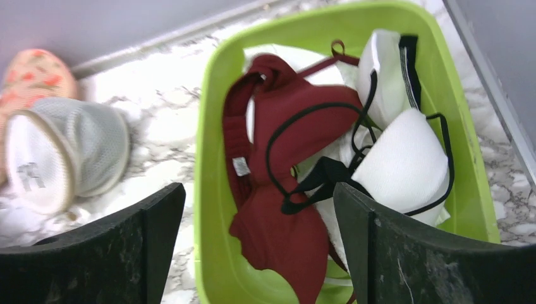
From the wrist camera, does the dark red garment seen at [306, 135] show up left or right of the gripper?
right

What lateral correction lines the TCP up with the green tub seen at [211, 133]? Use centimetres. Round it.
left by 6cm

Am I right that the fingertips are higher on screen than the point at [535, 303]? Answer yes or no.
yes

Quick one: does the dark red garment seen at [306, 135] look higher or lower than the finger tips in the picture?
higher

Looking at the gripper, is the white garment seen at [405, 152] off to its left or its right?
right

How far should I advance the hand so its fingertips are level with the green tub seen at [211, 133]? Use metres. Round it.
0.16m

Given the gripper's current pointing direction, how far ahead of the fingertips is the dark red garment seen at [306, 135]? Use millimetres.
97mm

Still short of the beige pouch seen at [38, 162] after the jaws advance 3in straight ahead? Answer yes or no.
yes

